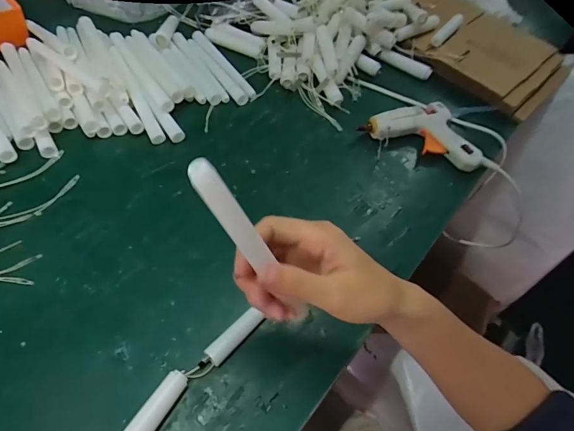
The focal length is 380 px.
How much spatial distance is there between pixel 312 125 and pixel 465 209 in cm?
56.4

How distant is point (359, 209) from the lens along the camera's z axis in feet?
1.39

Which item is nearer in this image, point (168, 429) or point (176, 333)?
point (168, 429)

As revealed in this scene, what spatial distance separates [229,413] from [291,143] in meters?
0.30

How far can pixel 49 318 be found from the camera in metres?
0.33

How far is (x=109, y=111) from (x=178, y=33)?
0.579 feet

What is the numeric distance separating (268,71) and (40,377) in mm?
431

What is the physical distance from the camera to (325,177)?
0.44 m

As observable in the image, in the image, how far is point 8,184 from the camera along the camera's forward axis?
15.47 inches

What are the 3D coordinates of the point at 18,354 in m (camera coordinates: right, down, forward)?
(-0.226, 0.117, 0.311)

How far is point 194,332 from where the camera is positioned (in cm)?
33.3

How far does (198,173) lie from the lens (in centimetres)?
17.1

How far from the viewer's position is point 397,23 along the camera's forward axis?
0.54 meters

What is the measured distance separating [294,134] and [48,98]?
0.29m

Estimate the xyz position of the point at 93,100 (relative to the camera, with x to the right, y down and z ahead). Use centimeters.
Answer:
(-22.8, -13.5, 43.6)

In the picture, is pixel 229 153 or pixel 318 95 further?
pixel 318 95

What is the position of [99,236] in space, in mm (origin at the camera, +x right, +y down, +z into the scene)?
(-190, 21, 375)

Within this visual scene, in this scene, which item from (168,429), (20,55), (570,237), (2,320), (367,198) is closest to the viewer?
(168,429)

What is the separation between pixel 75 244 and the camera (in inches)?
14.49

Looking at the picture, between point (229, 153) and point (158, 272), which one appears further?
point (229, 153)

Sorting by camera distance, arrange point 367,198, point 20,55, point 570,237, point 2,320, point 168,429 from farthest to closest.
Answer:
point 570,237, point 20,55, point 367,198, point 2,320, point 168,429

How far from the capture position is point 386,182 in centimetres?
44.5

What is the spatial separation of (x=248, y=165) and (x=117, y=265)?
18.0 cm
